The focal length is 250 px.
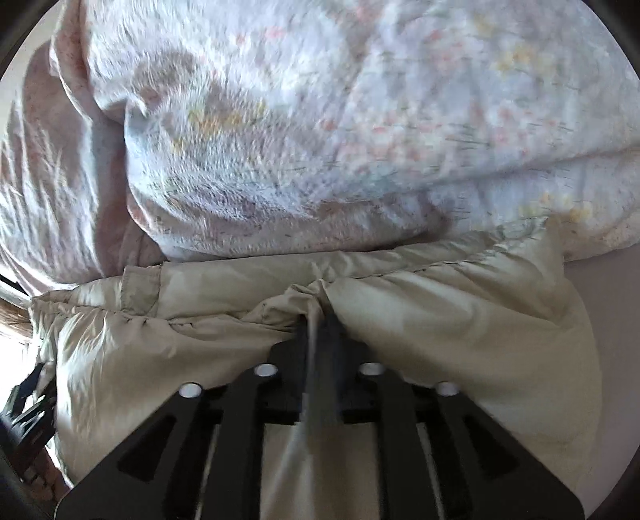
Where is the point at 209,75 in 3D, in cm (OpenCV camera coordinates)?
(-5.6, -9.5, 9.1)

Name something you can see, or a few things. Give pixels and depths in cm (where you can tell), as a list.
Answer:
- duvet [320, 140]
- jacket [459, 320]: 9.6 cm

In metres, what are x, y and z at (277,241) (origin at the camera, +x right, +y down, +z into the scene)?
(-0.027, -0.012, 0.156)

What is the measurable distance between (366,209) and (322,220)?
0.091 ft

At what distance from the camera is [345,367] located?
0.252 ft

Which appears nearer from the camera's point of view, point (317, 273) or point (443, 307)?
point (443, 307)

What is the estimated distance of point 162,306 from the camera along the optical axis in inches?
5.35

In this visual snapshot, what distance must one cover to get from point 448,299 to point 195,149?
15.3 centimetres

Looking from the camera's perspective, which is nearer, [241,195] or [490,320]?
[490,320]

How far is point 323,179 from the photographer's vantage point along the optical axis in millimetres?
126

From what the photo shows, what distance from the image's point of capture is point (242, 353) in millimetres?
106

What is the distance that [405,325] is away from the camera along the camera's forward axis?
0.10m

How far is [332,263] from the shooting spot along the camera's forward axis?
0.514 feet

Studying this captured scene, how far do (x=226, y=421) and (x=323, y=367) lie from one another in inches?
2.19

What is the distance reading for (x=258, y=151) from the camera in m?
0.12

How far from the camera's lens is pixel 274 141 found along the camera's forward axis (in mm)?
112
